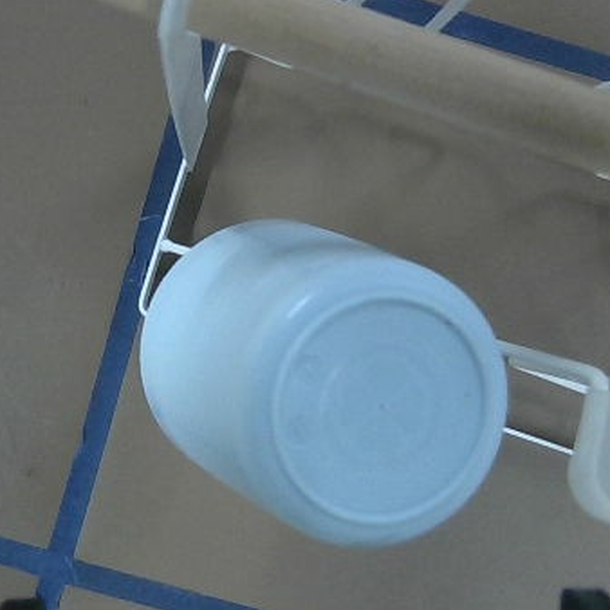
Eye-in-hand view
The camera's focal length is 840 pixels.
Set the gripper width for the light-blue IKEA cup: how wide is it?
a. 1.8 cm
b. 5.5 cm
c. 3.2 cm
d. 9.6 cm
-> b
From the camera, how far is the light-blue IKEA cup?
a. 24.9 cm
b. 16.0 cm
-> b
